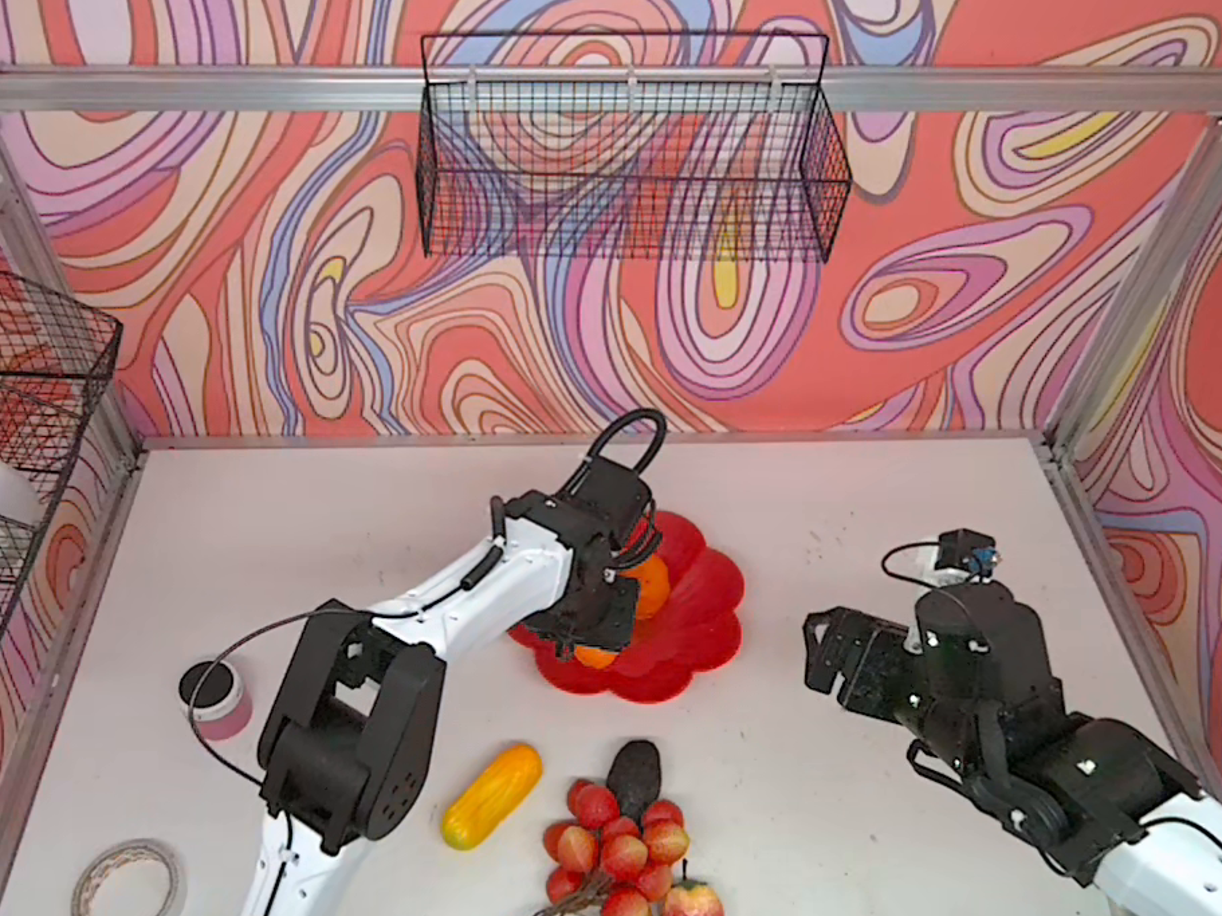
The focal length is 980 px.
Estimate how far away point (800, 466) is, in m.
1.229
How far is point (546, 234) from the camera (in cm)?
107.4
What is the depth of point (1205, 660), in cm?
101.9
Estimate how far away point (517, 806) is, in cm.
92.0
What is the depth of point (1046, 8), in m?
0.913
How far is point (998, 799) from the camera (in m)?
0.561
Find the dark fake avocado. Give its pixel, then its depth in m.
(635, 774), 0.906 m
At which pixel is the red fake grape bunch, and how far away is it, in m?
(606, 864), 0.811 m
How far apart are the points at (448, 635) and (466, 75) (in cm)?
55.9
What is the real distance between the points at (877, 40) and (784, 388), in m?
0.417
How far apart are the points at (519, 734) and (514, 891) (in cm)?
15.0
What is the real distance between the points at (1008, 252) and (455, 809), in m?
0.844
